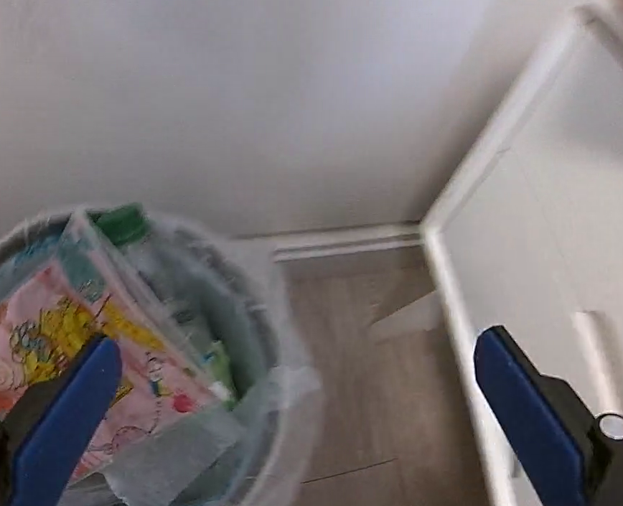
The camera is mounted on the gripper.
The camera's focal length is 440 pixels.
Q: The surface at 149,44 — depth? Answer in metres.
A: 0.322 m.
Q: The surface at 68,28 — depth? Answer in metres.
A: 0.286 m.
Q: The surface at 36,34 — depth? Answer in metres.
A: 0.280 m.
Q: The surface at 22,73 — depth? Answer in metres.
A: 0.308 m.
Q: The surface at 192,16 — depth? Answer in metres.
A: 0.309 m.
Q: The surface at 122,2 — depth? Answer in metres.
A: 0.281 m.
